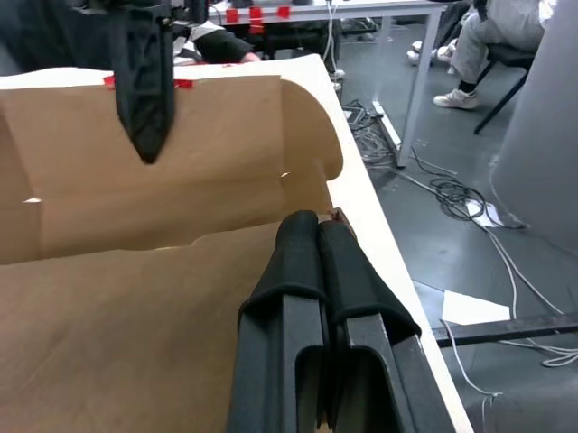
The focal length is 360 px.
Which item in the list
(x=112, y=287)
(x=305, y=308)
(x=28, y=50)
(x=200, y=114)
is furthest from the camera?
(x=28, y=50)

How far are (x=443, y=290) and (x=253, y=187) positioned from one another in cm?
98.1

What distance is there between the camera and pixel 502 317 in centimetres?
97.8

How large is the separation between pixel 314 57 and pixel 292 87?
21.86 inches

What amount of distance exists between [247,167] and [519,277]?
3.688 ft

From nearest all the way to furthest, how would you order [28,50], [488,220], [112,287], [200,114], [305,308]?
[305,308] < [112,287] < [200,114] < [28,50] < [488,220]

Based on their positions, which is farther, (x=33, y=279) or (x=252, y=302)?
(x=33, y=279)

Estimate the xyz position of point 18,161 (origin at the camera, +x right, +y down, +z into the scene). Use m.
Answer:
(-0.183, -0.038, 0.238)

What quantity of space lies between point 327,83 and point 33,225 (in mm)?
448

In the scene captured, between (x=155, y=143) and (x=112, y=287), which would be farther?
(x=155, y=143)

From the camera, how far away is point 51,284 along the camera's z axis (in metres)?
0.168

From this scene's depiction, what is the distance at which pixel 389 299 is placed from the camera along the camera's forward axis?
0.210 feet

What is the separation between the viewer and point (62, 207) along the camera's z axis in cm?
24.9

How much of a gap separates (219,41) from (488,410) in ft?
3.681

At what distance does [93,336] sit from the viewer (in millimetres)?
143

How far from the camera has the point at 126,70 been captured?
187 mm

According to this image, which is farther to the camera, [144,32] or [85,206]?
[85,206]

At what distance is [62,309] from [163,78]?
0.128m

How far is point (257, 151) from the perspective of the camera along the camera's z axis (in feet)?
0.715

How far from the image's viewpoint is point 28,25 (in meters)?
0.792

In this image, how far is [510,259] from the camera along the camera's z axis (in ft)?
3.660

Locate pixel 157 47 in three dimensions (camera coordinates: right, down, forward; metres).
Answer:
(-0.068, -0.089, 0.184)

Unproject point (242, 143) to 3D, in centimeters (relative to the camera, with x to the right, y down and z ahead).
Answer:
(-2.9, -4.6, 22.1)
